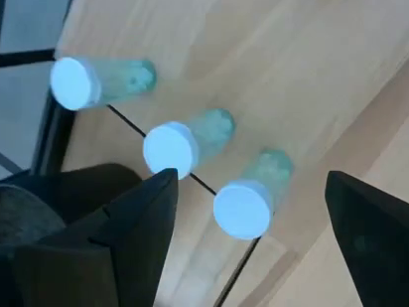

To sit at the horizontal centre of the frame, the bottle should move right.
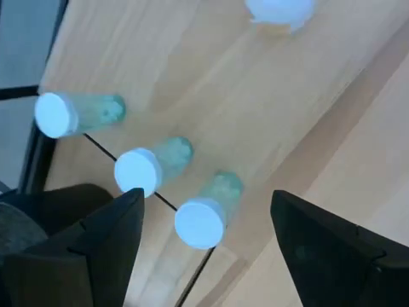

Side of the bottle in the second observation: left.
